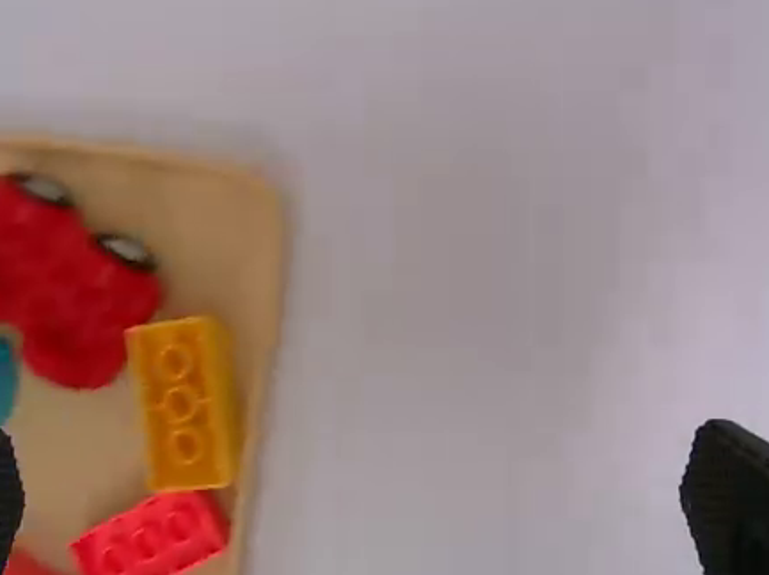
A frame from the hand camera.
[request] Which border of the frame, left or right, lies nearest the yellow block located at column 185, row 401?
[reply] left
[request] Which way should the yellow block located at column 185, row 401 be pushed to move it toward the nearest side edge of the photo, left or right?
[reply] left
